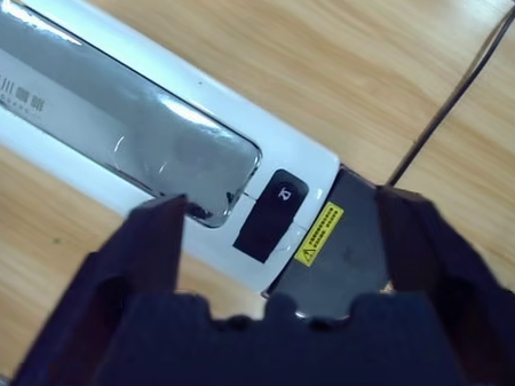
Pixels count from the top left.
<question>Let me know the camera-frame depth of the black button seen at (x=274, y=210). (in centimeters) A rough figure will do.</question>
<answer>17 cm</answer>
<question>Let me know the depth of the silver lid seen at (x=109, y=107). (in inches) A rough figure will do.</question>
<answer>7 in</answer>
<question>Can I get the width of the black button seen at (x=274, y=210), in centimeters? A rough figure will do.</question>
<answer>2 cm</answer>
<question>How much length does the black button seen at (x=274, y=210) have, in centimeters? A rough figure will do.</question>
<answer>5 cm</answer>
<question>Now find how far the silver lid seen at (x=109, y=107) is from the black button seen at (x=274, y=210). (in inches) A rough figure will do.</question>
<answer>4 in</answer>
